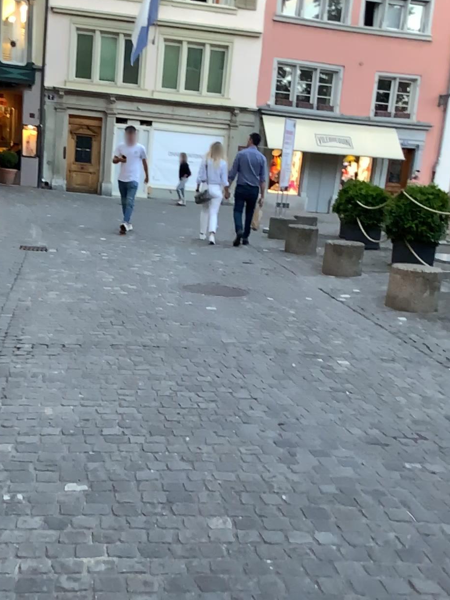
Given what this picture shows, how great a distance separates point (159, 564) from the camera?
7.97ft

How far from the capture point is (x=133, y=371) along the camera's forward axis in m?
4.51

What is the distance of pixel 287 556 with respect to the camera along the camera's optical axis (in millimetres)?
2559

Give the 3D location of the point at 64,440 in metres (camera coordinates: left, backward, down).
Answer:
(0.71, -3.40, 0.62)

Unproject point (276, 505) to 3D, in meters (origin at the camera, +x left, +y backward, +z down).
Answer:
(-0.20, -2.94, 0.78)

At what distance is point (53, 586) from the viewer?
2.26 meters

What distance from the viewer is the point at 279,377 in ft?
15.3

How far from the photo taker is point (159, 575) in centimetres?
237

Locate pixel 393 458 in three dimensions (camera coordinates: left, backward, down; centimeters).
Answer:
(-77, -359, 73)

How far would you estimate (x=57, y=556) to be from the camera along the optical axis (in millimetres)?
2424

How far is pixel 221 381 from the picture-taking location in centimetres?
447

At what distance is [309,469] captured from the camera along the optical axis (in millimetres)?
3338
